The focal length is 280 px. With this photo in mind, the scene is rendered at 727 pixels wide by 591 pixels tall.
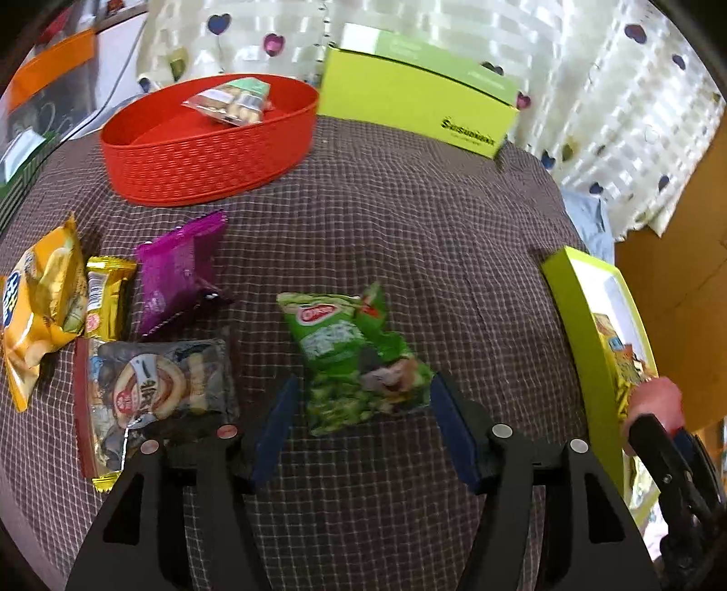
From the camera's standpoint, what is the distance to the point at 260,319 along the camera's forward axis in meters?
0.143

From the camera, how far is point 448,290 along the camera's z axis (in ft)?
0.608

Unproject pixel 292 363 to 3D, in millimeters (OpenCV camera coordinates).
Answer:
(-35, 30, 136)

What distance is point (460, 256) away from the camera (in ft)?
0.674

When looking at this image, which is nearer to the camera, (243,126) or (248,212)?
(243,126)

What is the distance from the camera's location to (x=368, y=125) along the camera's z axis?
0.286 meters

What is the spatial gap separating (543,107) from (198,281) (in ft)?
2.156

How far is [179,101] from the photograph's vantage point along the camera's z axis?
210mm

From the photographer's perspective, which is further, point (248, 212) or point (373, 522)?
point (248, 212)

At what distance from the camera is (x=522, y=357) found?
0.173 metres

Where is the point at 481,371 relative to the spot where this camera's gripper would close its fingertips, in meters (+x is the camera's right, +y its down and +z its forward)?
(0.075, 0.007, 0.030)

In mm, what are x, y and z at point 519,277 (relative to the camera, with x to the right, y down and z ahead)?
(137, -23, 214)

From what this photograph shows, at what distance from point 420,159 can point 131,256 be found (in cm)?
28.6

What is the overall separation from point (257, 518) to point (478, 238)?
0.248 meters

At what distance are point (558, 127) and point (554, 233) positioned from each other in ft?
1.274

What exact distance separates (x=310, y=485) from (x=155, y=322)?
0.354ft

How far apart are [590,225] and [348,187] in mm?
572

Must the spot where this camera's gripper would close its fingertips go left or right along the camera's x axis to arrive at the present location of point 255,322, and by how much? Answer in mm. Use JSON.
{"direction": "left", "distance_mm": 57}

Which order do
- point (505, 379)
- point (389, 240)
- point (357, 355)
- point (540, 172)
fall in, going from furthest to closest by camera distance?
point (540, 172) → point (389, 240) → point (505, 379) → point (357, 355)

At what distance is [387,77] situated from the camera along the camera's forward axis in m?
0.243

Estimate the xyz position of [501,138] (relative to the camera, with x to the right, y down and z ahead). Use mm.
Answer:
(207, -245, 320)

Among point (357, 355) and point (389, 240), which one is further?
point (389, 240)

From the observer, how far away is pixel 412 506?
4.42 inches

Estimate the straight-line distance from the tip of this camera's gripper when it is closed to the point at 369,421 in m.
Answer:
0.024

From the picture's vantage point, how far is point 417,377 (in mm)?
123

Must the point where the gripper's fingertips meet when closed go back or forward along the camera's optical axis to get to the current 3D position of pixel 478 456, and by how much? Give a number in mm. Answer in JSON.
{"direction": "back", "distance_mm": 64}

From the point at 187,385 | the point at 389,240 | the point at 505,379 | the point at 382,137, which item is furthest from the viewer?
the point at 382,137
